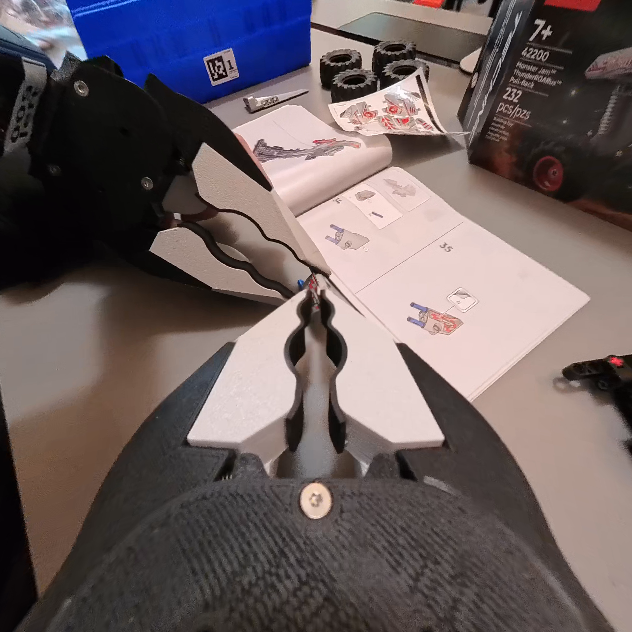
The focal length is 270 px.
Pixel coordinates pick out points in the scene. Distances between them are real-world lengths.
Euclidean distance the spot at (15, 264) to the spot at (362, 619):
33.4 centimetres
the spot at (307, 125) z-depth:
31.7 centimetres
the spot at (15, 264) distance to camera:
22.6 centimetres
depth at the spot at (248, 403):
7.3 centimetres
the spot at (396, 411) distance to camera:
7.1 centimetres
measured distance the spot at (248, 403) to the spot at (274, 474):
9.7 centimetres
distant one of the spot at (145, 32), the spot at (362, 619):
the spot at (145, 32)
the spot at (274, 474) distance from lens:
14.6 centimetres
